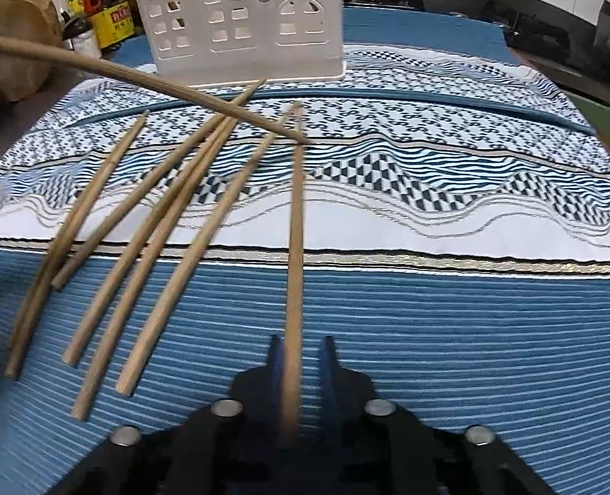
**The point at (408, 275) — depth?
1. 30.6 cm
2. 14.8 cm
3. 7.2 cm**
2

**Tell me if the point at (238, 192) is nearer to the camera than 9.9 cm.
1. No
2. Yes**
1

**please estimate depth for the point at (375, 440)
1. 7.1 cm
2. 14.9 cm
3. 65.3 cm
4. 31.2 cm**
1

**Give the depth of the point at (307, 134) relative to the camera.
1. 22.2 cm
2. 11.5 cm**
1

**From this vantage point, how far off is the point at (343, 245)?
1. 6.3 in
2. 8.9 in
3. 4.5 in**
1

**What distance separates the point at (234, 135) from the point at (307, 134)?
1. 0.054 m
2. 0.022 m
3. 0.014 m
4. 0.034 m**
1

